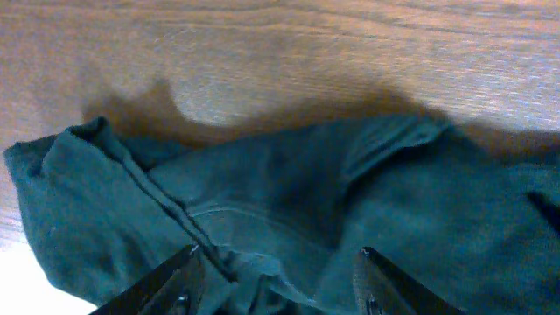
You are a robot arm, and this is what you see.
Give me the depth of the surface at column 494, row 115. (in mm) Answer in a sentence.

The depth of the surface at column 494, row 115 is 114 mm.

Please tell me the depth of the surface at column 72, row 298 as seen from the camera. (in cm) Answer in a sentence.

The surface at column 72, row 298 sits 22.5 cm from the camera.

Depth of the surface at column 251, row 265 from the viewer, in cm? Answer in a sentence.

The surface at column 251, row 265 appears at a camera distance of 14.3 cm.

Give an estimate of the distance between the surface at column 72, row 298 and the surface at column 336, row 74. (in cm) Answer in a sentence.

The estimated distance from the surface at column 336, row 74 to the surface at column 72, row 298 is 26.2 cm.

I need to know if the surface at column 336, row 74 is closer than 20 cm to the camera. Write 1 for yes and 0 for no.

1

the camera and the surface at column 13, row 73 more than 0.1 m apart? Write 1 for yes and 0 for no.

1

